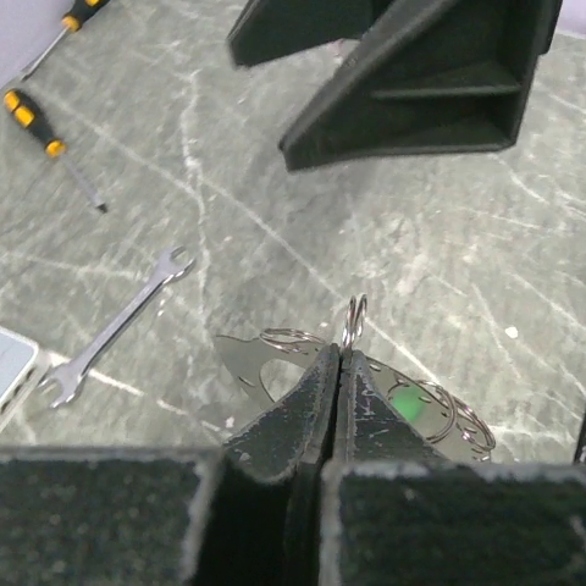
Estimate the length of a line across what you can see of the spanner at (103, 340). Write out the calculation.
True size ≈ 14.2 cm
Edge pixels: (59, 387), (178, 262)
Size in pixels = sqrt((178 - 59)^2 + (387 - 262)^2) = 173 px
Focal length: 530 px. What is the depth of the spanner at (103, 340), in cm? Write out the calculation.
Depth = focal length * true size / size in pixels = 530 * 14.2 / 173 = 43.5 cm
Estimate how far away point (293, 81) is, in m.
0.611
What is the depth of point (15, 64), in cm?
61.8
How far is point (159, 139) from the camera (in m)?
0.566
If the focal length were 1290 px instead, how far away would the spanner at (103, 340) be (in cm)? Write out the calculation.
Depth = focal length * true size / size in pixels = 1290 * 14.2 / 173 = 105.9 cm
